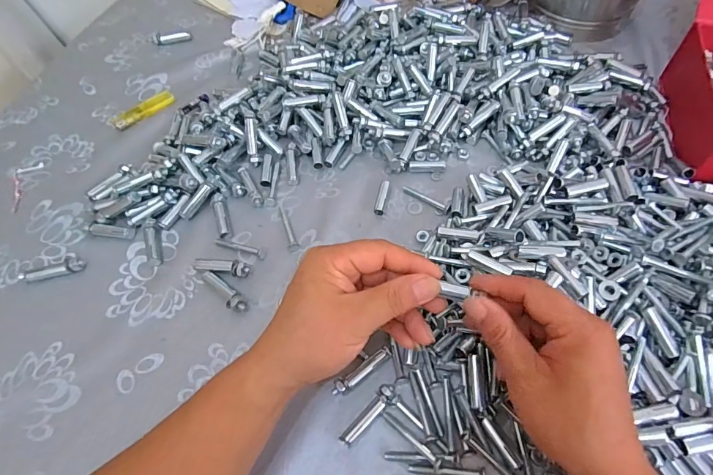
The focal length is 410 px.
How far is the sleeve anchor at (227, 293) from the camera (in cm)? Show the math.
Opposite edges: (203, 271), (245, 311)
Physical size ≈ 5.3 cm
Size in pixels = √((245 − 203)² + (311 − 271)²) = 58 px
Distance from the camera = focal length × physical size / size in pixels = 410 × 5.3 / 58 = 37.5 cm
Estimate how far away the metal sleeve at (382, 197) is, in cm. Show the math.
Opposite edges: (386, 179), (377, 215)
Physical size ≈ 3.9 cm
Size in pixels = √((386 − 377)² + (215 − 179)²) = 37 px
Distance from the camera = focal length × physical size / size in pixels = 410 × 3.9 / 37 = 43.2 cm
